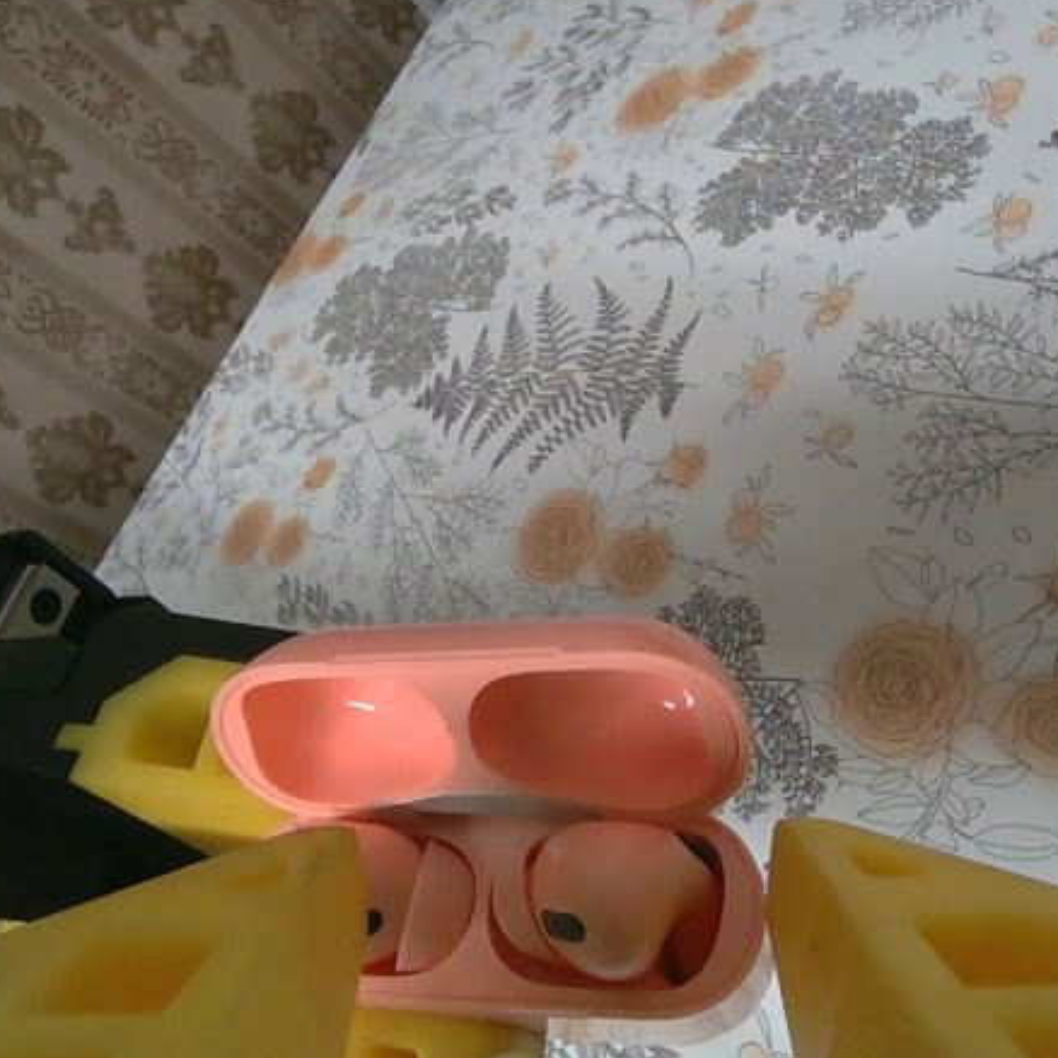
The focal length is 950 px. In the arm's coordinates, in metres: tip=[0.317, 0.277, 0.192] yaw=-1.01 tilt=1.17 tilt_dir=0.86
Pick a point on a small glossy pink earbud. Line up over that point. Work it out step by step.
Small glossy pink earbud: pixel (609, 882)
Going straight down, the gripper lands at: (567, 866)
Gap right in the image: about 0.004 m
Gap up in the image: about -0.003 m
Image right, in the arm's axes = (cos(yaw), sin(yaw)) = (cos(-1.01), sin(-1.01)) = (0.532, -0.847)
Image up, in the arm's axes = (-sin(yaw), cos(yaw)) = (0.847, 0.532)
Move = gap right * image right + gap up * image up = 0.004 * (0.532, -0.847) + (-0.003) * (0.847, 0.532) = (0.000, -0.005) m
Goal = tip + move = (0.317, 0.277) + (0.000, -0.005) = (0.317, 0.272) m
Length of the move = sqrt(0.000^2 + (-0.005)^2) = 0.005 m
Lined up already (within 0.02 m)? 0.005 < 0.02, so yes
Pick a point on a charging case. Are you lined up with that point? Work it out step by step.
Charging case: pixel (469, 737)
Going straight down, the gripper lands at: (567, 866)
Gap right in the image: about -0.007 m
Gap up in the image: about 0.013 m
Image right, in the arm's axes = (cos(yaw), sin(yaw)) = (cos(-1.01), sin(-1.01)) = (0.532, -0.847)
Image up, in the arm's axes = (-sin(yaw), cos(yaw)) = (0.847, 0.532)
Move = gap right * image right + gap up * image up = -0.007 * (0.532, -0.847) + 0.013 * (0.847, 0.532) = (0.007, 0.013) m
Goal = tip + move = (0.317, 0.277) + (0.007, 0.013) = (0.324, 0.290) m
Length of the move = sqrt(0.007^2 + 0.013^2) = 0.015 m
Lined up (within 0.02 m)? 0.015 < 0.02, so yes
